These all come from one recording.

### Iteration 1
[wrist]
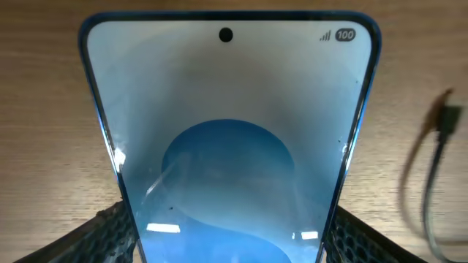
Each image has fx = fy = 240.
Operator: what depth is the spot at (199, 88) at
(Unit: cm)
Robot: 6.6 cm or so.
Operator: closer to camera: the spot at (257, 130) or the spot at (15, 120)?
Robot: The spot at (257, 130), I think.

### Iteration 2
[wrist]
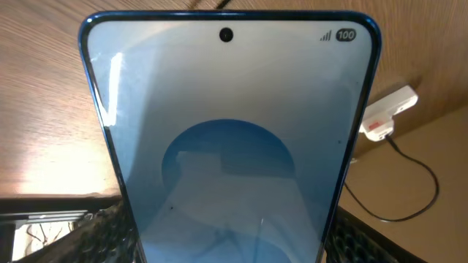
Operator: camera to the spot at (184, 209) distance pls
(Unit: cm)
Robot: It's 8.4 cm away.
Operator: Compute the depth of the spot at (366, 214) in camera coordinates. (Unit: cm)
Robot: Looks like 74.5 cm.
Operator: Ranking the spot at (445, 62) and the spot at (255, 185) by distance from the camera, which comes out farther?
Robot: The spot at (445, 62) lies farther out.
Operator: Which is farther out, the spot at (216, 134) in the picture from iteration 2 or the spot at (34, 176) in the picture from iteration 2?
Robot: The spot at (34, 176) in the picture from iteration 2.
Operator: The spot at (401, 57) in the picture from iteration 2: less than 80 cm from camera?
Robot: yes
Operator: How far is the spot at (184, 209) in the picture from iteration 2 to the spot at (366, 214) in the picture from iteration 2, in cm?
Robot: ~82.6 cm
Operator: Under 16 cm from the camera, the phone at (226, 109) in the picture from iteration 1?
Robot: yes
